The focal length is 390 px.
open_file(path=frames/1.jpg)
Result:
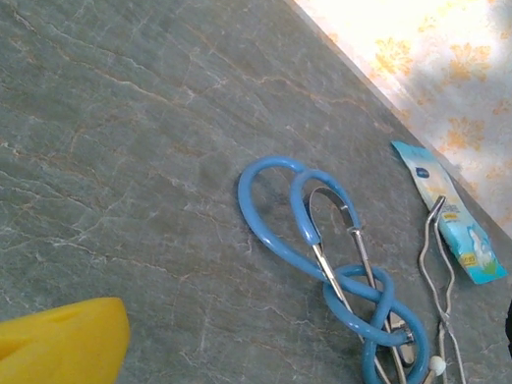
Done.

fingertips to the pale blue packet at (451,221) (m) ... 0.35
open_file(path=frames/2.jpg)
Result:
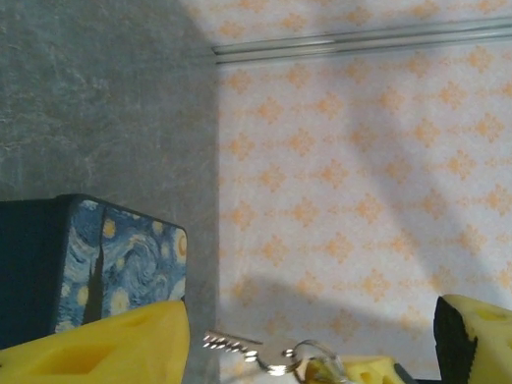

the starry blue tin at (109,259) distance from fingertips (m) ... 0.22
